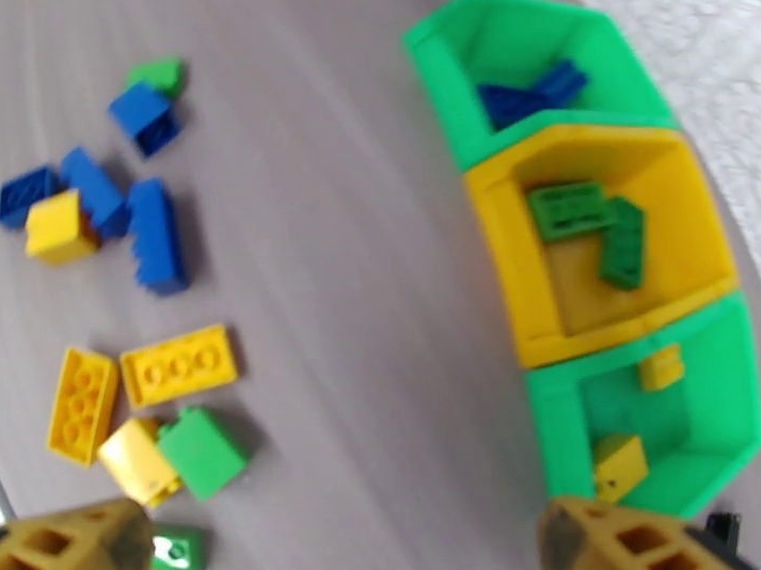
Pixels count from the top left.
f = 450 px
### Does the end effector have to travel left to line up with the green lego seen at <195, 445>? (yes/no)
yes

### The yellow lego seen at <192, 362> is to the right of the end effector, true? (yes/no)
no

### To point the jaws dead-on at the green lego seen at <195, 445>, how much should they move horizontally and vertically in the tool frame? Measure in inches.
3.1 in left, then 2.8 in down

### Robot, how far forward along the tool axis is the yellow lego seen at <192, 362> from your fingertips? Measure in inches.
5.5 in

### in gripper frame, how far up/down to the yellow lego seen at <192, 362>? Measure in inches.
1.9 in down

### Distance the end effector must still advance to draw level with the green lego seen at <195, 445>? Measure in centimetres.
9.7 cm

